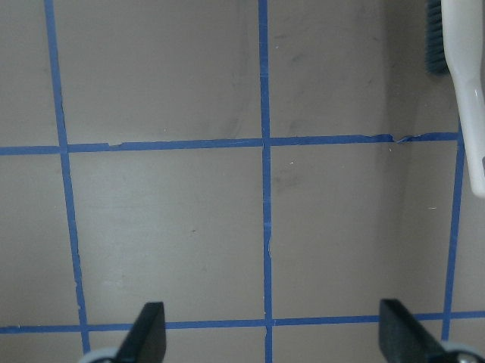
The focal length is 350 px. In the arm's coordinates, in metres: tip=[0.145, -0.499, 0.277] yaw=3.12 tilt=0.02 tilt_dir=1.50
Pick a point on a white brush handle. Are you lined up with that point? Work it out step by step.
White brush handle: pixel (462, 15)
Where the gripper would land: (254, 202)
Offset right in the image ≈ 0.209 m
Offset up in the image ≈ 0.202 m
Image right, in the arm's axes = (cos(yaw), sin(yaw)) = (cos(3.12), sin(3.12)) = (-1.000, 0.022)
Image up, in the arm's axes = (-sin(yaw), cos(yaw)) = (-0.022, -1.000)
Move = offset right × image right + offset up × image up = 0.209 × (-1.000, 0.022) + 0.202 × (-0.022, -1.000) = (-0.213, -0.197) m
Target = tip + move = (0.145, -0.499) + (-0.213, -0.197) = (-0.068, -0.696) m
Length of the move = √((-0.213)² + (-0.197)²) = 0.290 m
Lined up (within 0.02 m)? 0.290 ≥ 0.02, so no
